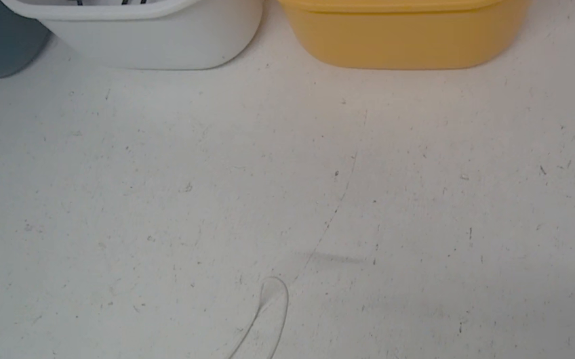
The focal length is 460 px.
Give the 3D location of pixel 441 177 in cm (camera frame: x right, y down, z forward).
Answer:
(8.9, 0.0, 25.6)

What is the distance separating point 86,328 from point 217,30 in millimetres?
194

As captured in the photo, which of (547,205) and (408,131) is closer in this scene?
(547,205)

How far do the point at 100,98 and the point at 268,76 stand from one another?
0.131 m

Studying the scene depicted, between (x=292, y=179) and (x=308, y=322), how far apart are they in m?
0.086

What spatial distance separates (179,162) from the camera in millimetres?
320

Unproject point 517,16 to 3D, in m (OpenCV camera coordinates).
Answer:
(0.123, -0.080, 0.244)

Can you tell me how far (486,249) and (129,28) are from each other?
24.2cm

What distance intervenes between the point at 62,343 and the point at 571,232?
303 mm

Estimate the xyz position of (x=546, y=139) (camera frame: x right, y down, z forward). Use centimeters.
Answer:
(14.4, -2.0, 24.4)

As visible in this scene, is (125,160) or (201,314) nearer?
(201,314)

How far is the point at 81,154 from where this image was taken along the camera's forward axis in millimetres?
349

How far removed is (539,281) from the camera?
21.3 centimetres

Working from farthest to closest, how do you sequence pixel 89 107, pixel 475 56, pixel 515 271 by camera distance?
pixel 89 107, pixel 475 56, pixel 515 271

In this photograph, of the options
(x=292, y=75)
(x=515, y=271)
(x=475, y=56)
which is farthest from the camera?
(x=292, y=75)

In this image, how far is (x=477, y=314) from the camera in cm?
21.6

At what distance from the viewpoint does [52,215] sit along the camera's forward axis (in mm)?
334

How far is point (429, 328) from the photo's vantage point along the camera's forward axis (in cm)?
22.1

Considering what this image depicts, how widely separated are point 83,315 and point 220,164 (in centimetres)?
12.5

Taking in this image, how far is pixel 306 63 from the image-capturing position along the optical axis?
0.319 metres

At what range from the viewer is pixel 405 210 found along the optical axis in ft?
0.835

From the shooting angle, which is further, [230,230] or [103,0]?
[103,0]

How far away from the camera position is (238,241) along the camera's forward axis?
0.930 feet
